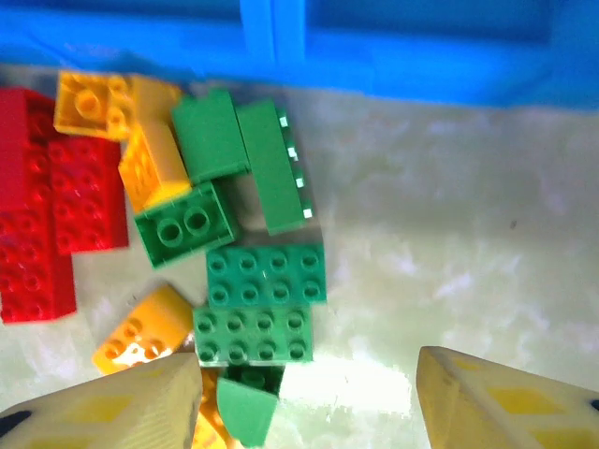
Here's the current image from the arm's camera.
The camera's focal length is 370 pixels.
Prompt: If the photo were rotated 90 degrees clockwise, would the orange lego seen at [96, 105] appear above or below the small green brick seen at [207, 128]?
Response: Above.

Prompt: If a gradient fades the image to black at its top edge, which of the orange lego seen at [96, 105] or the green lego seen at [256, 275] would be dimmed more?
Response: The orange lego.

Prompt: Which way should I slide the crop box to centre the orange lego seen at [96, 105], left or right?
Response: Left.

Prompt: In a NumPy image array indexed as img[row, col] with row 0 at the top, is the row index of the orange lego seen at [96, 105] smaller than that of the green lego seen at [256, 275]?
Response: Yes.

